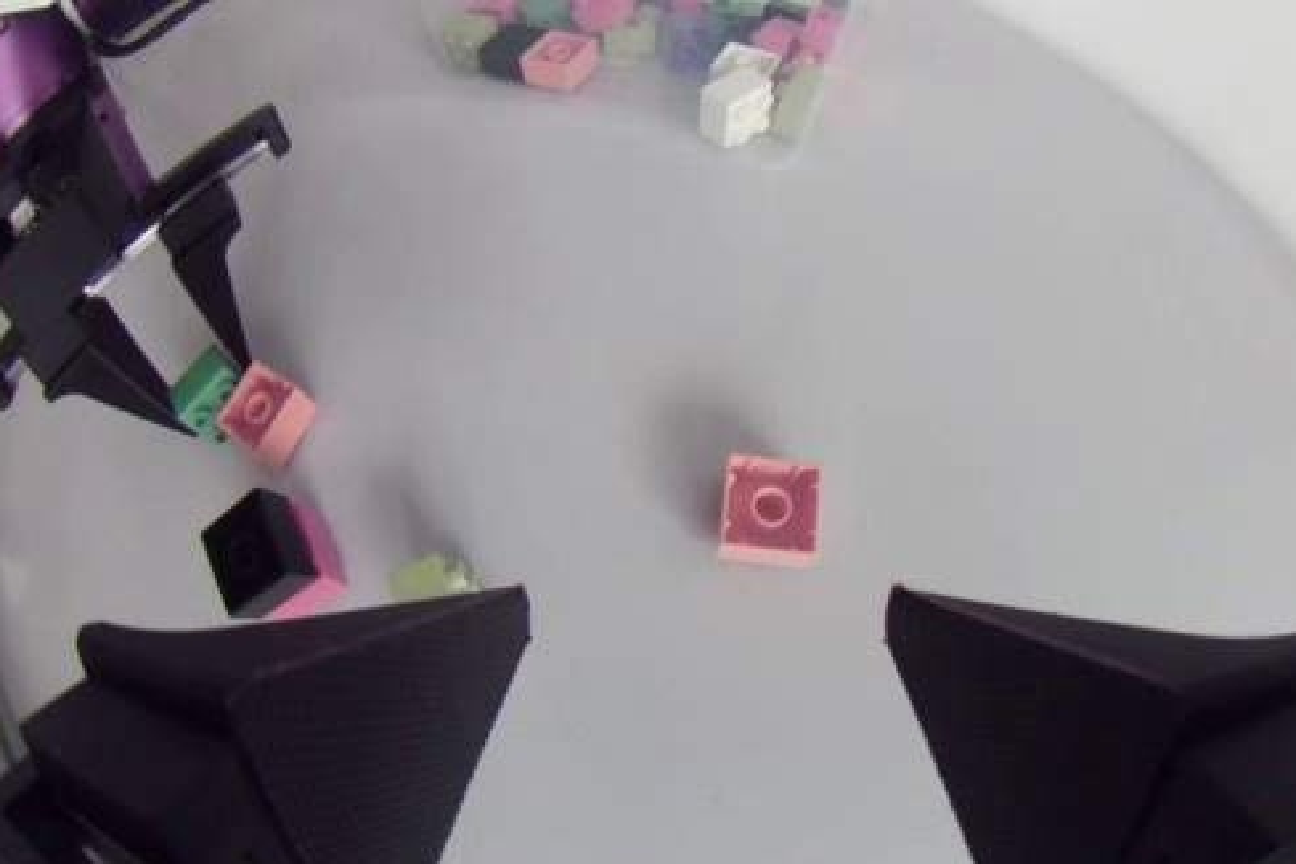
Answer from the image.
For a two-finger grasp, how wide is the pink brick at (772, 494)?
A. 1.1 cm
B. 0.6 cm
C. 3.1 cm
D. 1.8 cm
C
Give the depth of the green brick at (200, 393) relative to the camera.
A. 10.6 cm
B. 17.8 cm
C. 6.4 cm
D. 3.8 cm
B
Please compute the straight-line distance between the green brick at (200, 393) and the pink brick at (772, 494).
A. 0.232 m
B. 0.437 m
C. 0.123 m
A
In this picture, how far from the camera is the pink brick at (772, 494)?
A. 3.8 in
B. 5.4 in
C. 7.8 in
C
